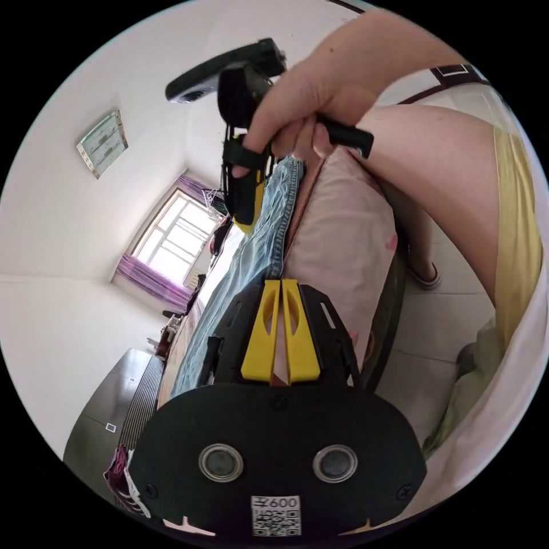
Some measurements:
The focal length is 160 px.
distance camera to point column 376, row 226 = 1.1 feet.
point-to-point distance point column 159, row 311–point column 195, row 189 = 14.7 feet.
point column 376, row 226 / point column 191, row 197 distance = 21.3 feet.
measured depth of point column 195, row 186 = 16.3 feet.
